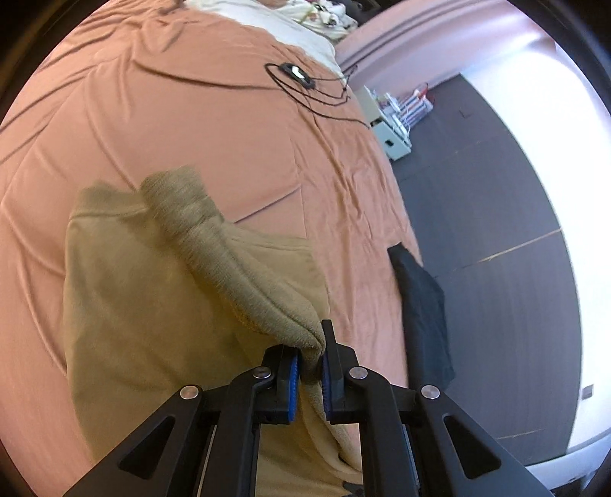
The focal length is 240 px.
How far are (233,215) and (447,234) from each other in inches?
54.35

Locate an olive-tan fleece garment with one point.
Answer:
(152, 306)

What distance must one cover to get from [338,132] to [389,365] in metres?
0.486

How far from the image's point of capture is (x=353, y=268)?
1.208ft

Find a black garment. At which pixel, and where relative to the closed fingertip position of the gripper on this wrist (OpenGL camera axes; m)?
(424, 306), offset (0.275, -0.063, -0.362)

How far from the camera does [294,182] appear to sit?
340 millimetres

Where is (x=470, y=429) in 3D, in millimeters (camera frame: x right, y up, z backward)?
(47, -48, -42)

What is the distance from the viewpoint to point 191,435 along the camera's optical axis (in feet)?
0.155

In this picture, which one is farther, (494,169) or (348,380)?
(494,169)

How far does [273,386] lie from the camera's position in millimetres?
75

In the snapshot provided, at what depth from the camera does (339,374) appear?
78 mm

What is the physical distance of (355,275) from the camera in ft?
1.209

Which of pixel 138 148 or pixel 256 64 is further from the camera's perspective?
pixel 256 64

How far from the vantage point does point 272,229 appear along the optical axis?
28.3cm

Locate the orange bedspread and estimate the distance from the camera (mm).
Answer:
[190, 133], 231 mm

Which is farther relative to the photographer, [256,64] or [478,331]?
[478,331]

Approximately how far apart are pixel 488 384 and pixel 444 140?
1.587m

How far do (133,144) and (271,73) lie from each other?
34.8 cm

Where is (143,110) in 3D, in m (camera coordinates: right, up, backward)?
(-0.197, 0.186, -0.187)

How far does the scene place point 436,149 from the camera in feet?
4.187
